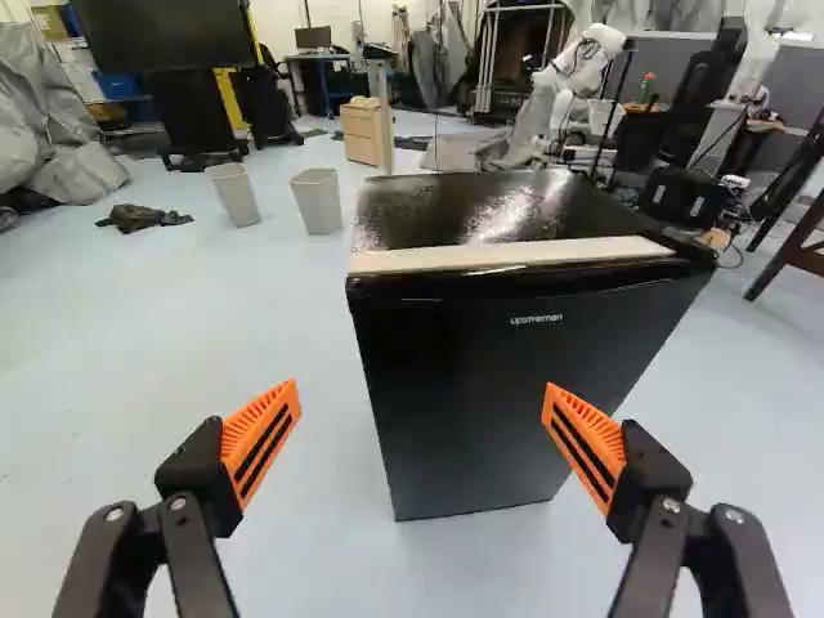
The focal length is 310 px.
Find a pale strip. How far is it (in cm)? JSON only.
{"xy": [515, 255], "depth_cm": 40.7}
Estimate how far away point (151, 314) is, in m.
1.607
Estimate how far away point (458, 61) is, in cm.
694.8
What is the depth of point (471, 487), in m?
0.772
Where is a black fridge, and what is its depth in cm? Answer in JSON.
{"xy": [449, 211], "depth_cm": 52.1}
